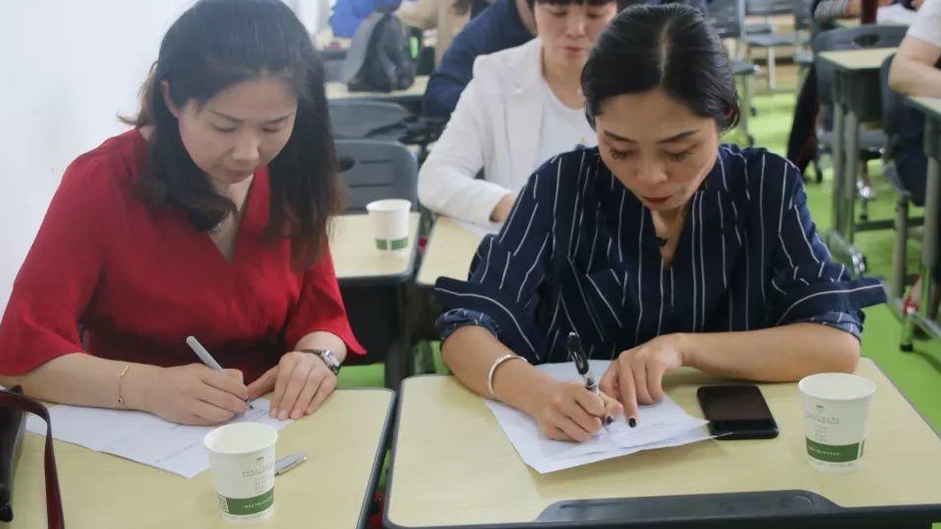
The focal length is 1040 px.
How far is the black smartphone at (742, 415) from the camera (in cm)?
133.7
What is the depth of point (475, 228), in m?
2.375
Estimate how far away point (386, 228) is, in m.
2.260
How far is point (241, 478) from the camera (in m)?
1.145
